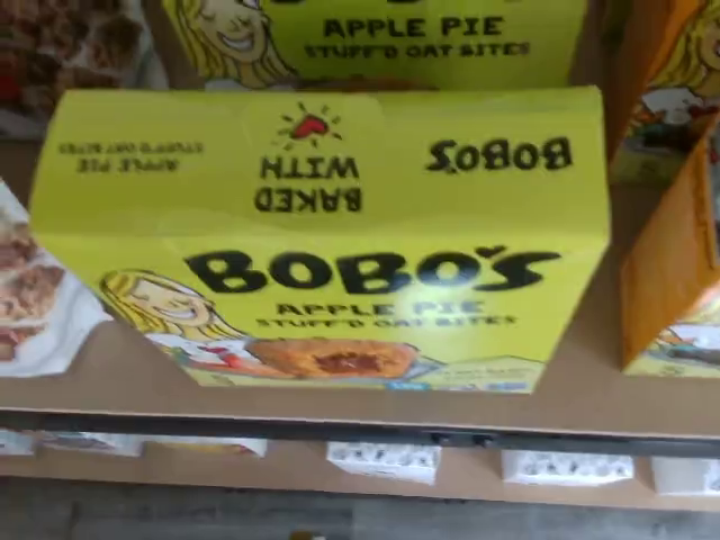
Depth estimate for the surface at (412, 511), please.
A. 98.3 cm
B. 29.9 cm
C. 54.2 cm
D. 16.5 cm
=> A
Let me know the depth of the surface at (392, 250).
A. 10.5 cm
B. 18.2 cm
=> B
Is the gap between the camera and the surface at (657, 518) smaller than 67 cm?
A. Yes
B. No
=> B
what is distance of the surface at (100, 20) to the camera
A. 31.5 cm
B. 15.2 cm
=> A
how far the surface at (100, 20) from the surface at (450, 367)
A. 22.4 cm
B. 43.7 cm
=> A
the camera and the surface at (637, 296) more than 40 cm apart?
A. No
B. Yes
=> A
